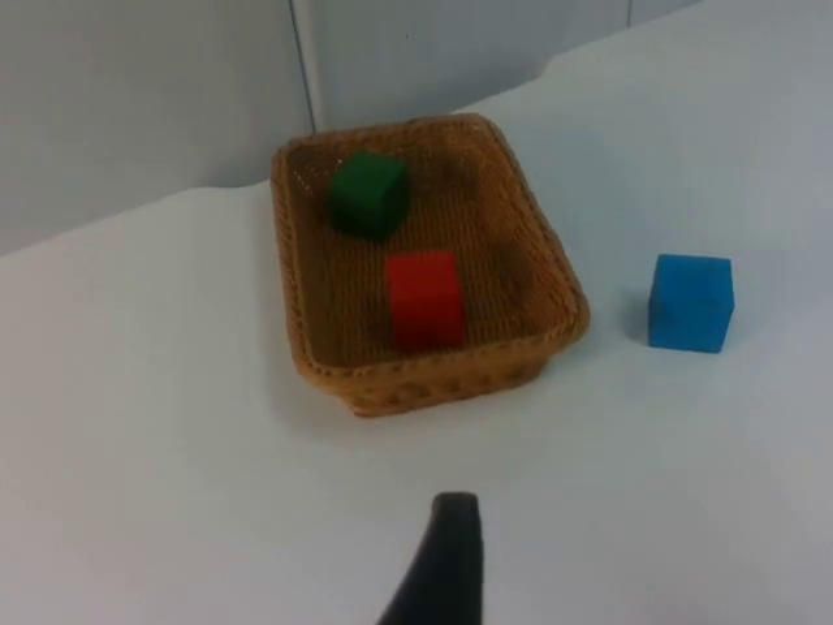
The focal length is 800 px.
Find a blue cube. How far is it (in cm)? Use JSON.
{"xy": [693, 293], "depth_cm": 54.8}
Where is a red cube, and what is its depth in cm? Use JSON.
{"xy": [423, 283], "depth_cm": 54.9}
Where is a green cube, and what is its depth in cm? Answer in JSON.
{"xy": [368, 188], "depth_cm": 63.4}
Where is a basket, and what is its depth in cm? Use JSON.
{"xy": [475, 208], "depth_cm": 68.5}
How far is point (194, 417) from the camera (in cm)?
55.7
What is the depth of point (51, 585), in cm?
47.4
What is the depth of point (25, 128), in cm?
64.2
